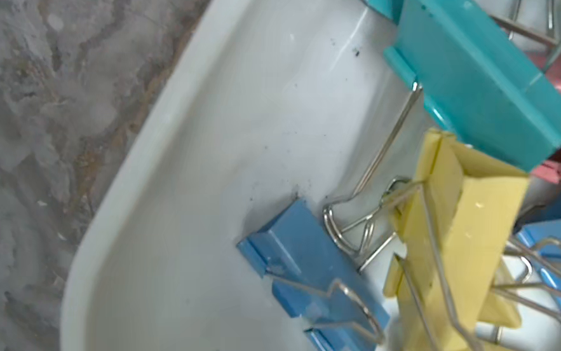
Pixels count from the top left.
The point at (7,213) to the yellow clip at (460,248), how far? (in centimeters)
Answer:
Roughly 15.4cm
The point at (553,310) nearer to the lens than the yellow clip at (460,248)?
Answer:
No
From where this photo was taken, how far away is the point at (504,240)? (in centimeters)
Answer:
Roughly 9.7cm
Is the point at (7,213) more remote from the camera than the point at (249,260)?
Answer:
Yes
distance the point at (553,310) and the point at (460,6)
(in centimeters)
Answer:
Roughly 10.4cm
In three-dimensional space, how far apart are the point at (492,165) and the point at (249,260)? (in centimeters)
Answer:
Roughly 7.8cm
